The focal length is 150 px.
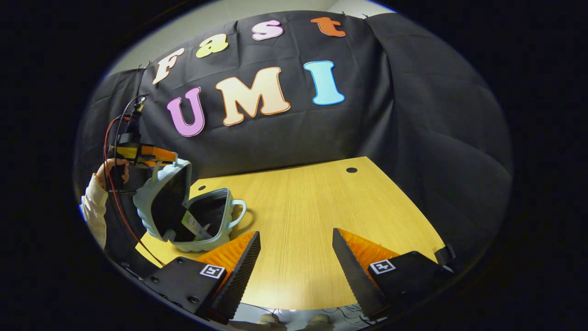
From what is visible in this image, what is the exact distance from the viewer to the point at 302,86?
67.4 cm

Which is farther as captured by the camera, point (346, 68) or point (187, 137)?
point (187, 137)

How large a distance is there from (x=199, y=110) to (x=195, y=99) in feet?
0.292

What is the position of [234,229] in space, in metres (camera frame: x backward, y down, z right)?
(-0.465, 0.241, -0.212)

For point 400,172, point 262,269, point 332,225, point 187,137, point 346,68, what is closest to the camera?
point 262,269

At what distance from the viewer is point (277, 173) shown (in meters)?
0.824

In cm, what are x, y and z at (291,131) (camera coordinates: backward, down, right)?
(-77.4, -23.8, -1.2)

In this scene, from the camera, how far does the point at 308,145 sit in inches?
32.10

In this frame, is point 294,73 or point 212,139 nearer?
point 294,73

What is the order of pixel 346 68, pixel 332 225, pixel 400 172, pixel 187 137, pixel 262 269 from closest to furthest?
pixel 262 269 → pixel 332 225 → pixel 346 68 → pixel 187 137 → pixel 400 172

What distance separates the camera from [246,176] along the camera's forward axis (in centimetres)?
85.3

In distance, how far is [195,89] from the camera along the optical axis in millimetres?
595

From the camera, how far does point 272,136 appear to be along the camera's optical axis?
0.780 meters

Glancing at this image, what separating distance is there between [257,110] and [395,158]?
3.244 feet

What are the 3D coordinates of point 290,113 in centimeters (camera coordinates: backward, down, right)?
(-73.2, -34.1, -1.7)

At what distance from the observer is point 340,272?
0.872 feet

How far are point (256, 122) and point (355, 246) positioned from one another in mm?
778

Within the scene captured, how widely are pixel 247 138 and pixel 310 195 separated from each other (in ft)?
1.607

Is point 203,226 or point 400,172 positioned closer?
point 203,226

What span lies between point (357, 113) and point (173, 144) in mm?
1200

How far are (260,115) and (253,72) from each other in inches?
12.16

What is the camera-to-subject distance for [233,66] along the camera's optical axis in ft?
1.978

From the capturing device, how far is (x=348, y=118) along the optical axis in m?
0.754
